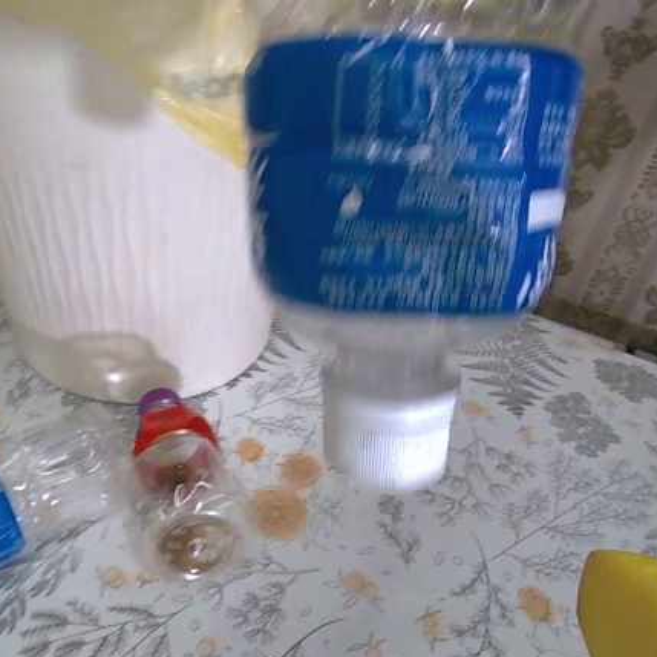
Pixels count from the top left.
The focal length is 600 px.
With respect to the gripper tips, the lateral displacement of the blue-labelled bottle seen at 412,126 is 2.2 cm right.
Depth-wise, along the approach, the blue-labelled bottle seen at 412,126 lies in front of the fingers by 3.4 cm.
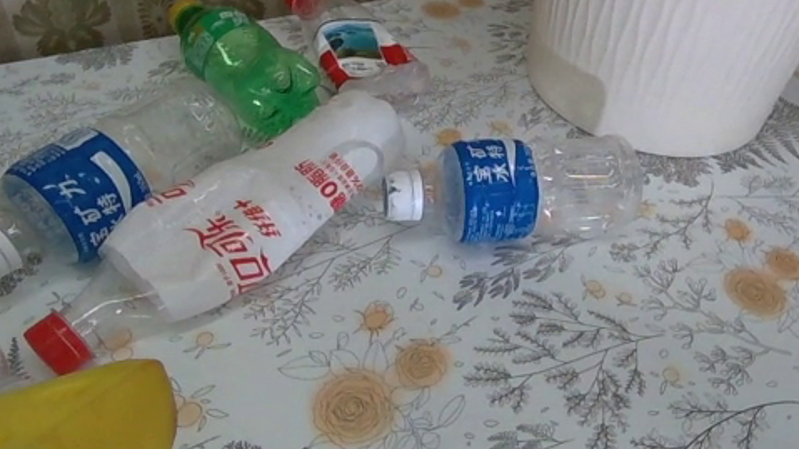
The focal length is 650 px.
With respect to the gripper tips, the lateral displacement of the green bottle seen at 267,80 is 15.2 cm left.
Depth-wise, along the approach, the green bottle seen at 267,80 lies in front of the fingers by 35.3 cm.
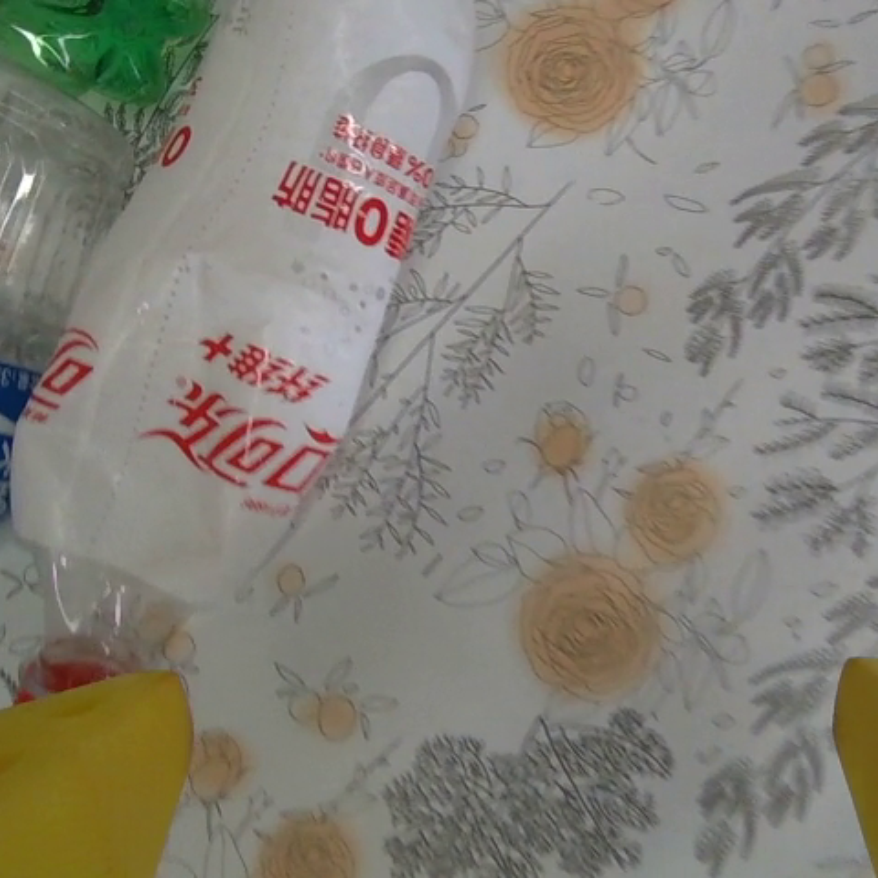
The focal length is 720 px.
With respect to the gripper tips, the lateral displacement of the green bottle seen at 107,46 is 11.1 cm left.
Depth-wise, along the approach, the green bottle seen at 107,46 lies in front of the fingers by 15.6 cm.
